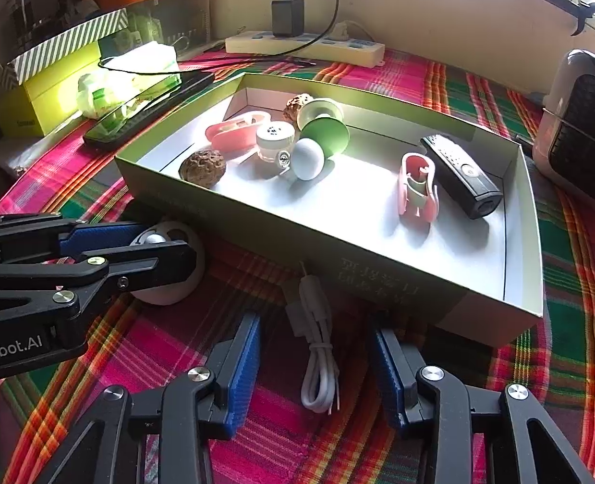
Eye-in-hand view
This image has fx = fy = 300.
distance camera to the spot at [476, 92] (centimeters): 32.3
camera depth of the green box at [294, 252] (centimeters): 13.3
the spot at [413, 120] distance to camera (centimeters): 19.9
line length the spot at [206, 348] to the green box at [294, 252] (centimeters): 5.9
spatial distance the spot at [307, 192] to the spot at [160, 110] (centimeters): 20.0
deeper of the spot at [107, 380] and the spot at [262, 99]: spot at [262, 99]
